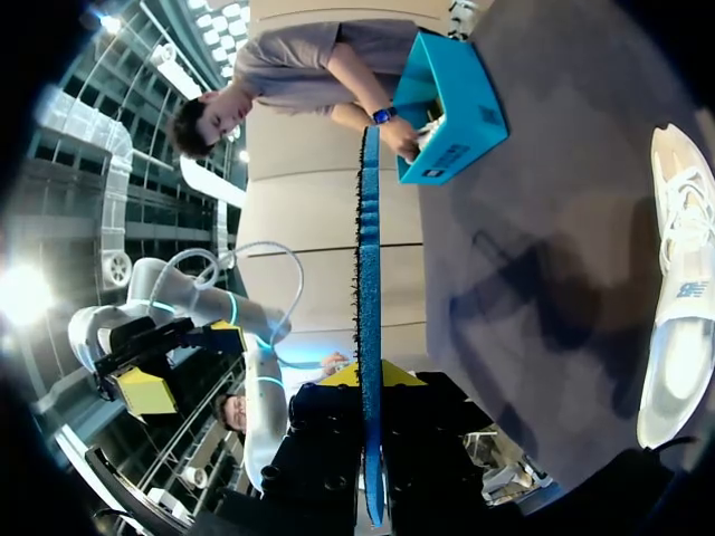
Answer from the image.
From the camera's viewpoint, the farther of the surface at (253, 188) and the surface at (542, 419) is the surface at (253, 188).
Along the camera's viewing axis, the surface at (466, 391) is 0.604 m out.
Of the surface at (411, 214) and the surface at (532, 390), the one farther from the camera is the surface at (411, 214).
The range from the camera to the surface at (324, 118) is 1.571 m.
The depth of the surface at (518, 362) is 0.386 m.
